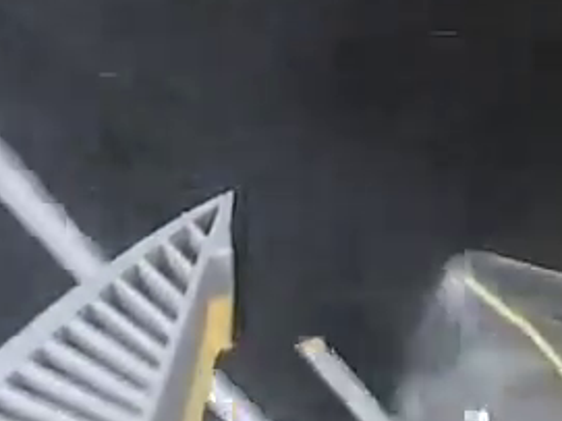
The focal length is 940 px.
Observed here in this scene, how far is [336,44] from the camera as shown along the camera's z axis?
14.1 centimetres

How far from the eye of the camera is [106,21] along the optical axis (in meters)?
0.143

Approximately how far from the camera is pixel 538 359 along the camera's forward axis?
15.4cm

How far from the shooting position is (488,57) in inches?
5.51

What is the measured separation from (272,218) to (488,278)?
36mm

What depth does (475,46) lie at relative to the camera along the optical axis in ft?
0.458

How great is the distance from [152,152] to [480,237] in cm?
5.4

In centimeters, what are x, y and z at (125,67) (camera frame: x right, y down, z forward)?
(-2.4, -2.2, 14.5)

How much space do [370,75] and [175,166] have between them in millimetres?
34

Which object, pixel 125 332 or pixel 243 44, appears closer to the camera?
pixel 125 332

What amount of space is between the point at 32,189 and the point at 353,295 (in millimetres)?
54

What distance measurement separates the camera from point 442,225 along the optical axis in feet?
0.492

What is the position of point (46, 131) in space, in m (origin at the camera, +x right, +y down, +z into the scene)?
(-0.037, -0.012, 0.150)

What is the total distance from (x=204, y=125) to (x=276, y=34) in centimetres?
1.9

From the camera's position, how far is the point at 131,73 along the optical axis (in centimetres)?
14.6

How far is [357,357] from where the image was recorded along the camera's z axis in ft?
0.523

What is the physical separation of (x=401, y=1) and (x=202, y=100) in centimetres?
3.4

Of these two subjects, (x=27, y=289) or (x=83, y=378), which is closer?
(x=83, y=378)

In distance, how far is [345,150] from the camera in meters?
0.147

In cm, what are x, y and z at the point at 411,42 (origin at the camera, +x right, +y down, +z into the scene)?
(2.0, -2.5, 14.0)

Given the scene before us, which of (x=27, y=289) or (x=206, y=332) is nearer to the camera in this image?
(x=206, y=332)
